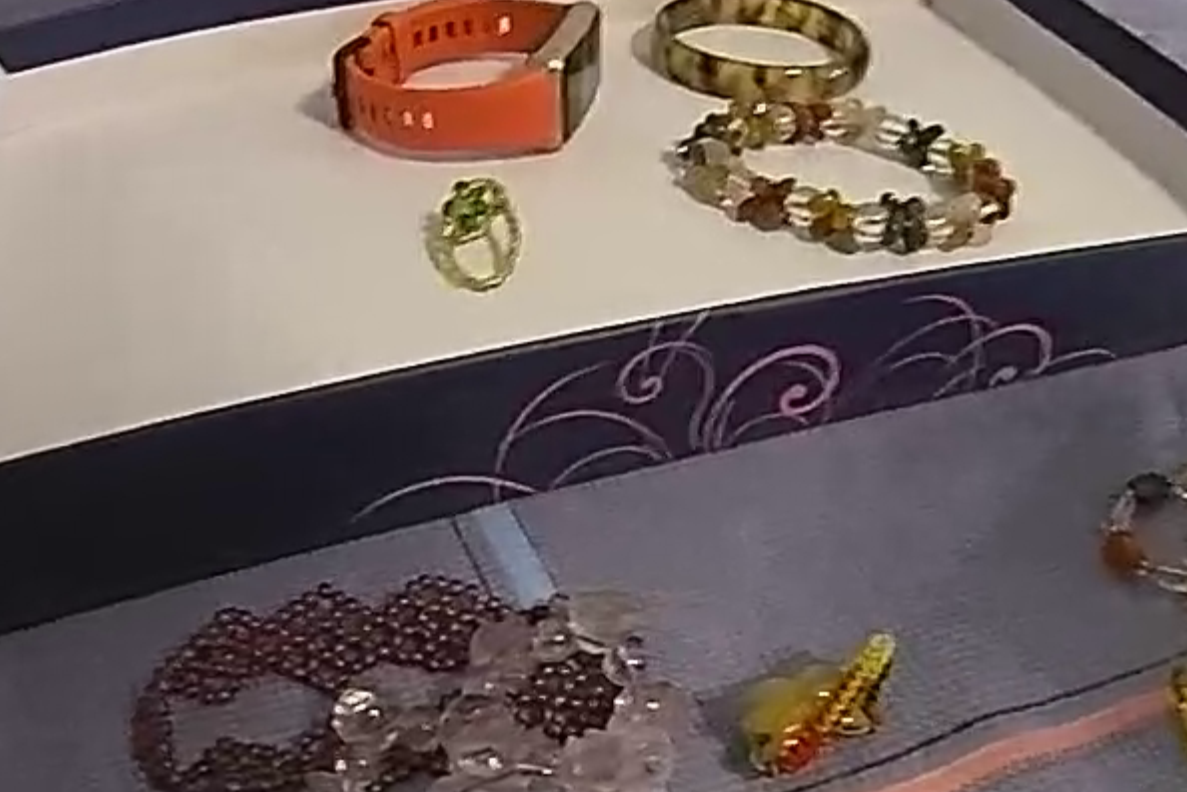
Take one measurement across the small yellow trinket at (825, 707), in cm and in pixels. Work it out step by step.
True size ≈ 2.0 cm
Edge pixels: (749, 742), (886, 681)
Size in pixels = √((886 − 749)² + (742 − 681)²) = 150 px
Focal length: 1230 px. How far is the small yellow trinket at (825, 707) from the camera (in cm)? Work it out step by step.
Depth = focal length × true size / size in pixels = 1230 × 2.0 / 150 = 16.4 cm
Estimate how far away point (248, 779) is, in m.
0.15
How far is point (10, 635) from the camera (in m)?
0.16
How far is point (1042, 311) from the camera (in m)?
0.22
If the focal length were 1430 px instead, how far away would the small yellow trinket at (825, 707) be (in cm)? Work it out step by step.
Depth = focal length × true size / size in pixels = 1430 × 2.0 / 150 = 19.1 cm
